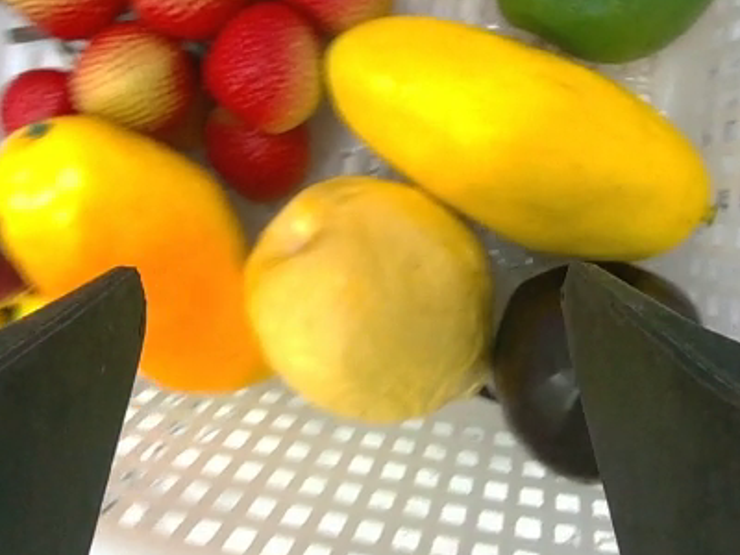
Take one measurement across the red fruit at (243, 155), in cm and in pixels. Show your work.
Physical size ≈ 3.6 cm
Edges: (205, 148), (308, 168)
Apparent size = √((308 - 205)² + (168 - 148)²) = 105 px
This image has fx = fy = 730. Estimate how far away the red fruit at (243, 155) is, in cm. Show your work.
Depth = focal length · physical size / apparent size = 730 · 3.6 / 105 = 25.0 cm
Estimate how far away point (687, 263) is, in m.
0.228
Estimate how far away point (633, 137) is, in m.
0.199
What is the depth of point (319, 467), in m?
0.219
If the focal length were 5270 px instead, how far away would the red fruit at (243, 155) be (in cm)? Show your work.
Depth = focal length · physical size / apparent size = 5270 · 3.6 / 105 = 180.7 cm
